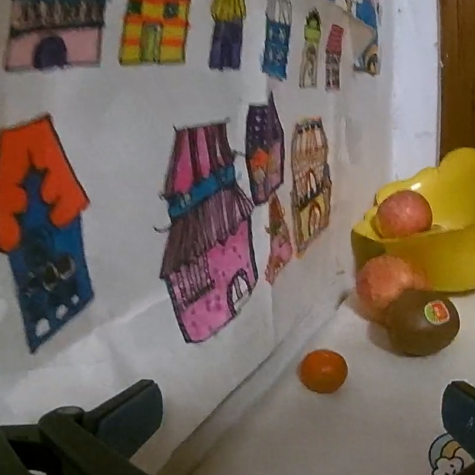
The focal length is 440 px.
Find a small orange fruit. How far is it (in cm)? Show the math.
Pixel: (322, 370)
Edge pixels: (298, 371), (347, 371)
Apparent size = 347 − 298 = 49 px
Real size ≈ 3.5 cm
Depth = focal length × real size ÷ apparent size = 440 × 3.5 ÷ 49 = 31.4 cm
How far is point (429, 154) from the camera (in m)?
0.610
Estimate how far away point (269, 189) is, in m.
0.280
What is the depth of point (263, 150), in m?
0.260
